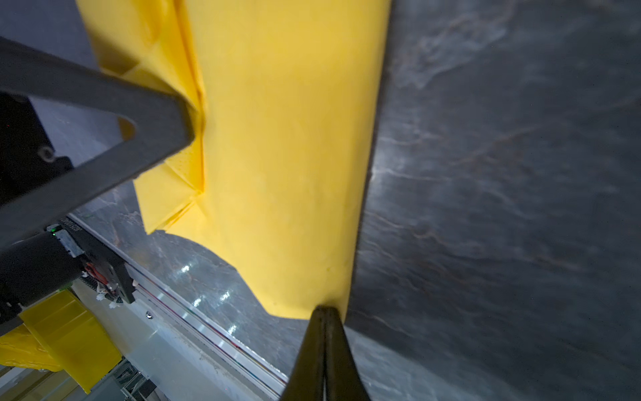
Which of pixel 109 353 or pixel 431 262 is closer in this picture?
pixel 431 262

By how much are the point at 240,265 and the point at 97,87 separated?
0.078 m

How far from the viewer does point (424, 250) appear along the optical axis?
0.066 meters

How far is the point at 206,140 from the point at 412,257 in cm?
7.7

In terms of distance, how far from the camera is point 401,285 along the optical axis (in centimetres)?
7.5

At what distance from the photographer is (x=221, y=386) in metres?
0.242

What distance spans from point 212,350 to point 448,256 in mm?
234

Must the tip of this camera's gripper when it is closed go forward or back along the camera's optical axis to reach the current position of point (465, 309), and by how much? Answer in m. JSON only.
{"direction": "back", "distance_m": 0.027}

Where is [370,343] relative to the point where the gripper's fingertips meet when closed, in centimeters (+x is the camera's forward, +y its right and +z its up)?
(0.1, 2.1, -0.9)

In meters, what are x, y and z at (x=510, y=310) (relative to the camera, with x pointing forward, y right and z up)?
(0.061, 0.051, -0.030)

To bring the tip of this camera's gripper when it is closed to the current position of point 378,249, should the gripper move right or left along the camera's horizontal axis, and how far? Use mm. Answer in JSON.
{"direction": "right", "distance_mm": 19}

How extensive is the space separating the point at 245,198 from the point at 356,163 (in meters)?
0.045

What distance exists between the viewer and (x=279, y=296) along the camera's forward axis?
102 millimetres

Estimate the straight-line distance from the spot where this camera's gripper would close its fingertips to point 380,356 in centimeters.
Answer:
2.9

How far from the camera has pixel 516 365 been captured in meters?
0.068

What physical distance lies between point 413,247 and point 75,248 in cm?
36.7

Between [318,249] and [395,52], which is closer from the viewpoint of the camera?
[395,52]

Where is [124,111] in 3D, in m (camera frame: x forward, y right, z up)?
(0.067, -0.060, 0.023)

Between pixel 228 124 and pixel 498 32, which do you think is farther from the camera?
pixel 228 124

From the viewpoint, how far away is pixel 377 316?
0.087m

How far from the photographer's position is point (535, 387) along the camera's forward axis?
0.067 m

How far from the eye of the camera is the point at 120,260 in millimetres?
241

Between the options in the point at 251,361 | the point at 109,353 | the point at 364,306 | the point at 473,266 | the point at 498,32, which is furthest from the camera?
the point at 109,353

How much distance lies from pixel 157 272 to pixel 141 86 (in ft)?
0.588

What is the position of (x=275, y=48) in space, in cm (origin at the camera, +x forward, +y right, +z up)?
(5.3, -1.1, 3.2)

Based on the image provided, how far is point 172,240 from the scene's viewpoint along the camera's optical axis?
150mm

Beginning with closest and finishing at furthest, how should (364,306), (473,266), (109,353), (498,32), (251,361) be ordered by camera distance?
(498,32), (473,266), (364,306), (251,361), (109,353)
